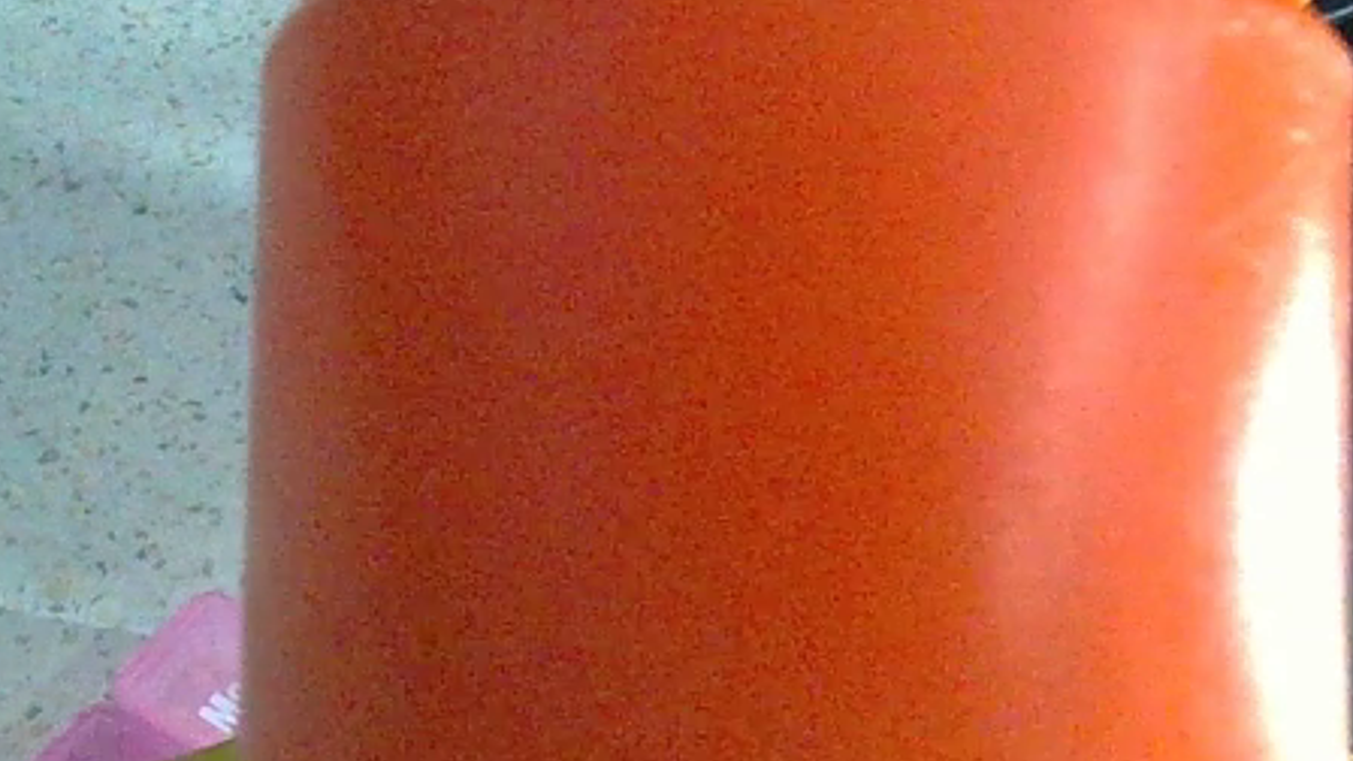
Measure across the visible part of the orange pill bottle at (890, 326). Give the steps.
True size ≈ 5.3 cm
Endpoints: (255, 326), (1351, 326)
Size in the image = 1351 - 255 = 1096 px
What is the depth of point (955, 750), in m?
0.04
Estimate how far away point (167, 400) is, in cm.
27.6
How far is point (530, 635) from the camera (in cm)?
4.6
